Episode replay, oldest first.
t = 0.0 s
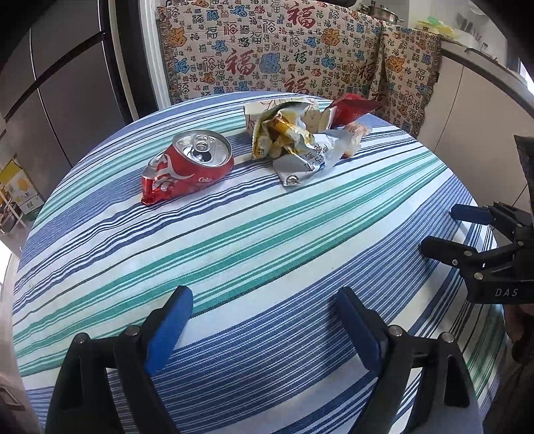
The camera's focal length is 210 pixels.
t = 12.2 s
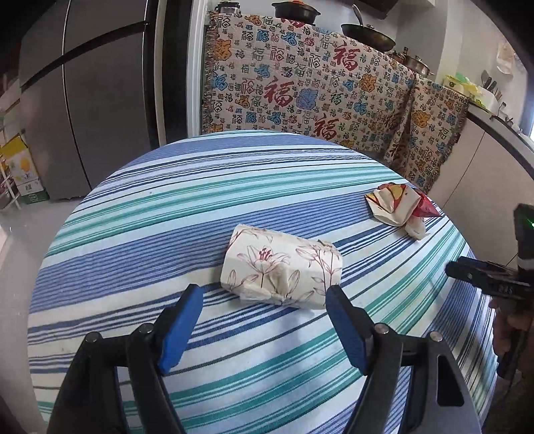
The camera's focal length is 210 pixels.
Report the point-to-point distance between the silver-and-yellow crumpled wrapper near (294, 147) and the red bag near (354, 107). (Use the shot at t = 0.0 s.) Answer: Around 89 millimeters.
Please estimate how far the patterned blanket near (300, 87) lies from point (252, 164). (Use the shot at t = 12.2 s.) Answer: About 607 millimeters, straight-line.
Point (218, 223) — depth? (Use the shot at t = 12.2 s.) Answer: The depth is 196 millimeters.
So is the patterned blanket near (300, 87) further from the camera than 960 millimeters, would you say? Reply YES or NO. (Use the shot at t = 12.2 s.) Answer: NO
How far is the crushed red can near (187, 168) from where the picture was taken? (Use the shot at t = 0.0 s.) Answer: About 139 millimeters from the camera.
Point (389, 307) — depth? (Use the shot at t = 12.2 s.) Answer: Close to 154 millimeters.
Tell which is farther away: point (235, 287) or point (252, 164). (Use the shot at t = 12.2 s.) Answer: Point (252, 164) is the farther one.
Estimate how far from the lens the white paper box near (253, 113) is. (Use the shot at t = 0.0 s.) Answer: Looks like 187 millimeters.
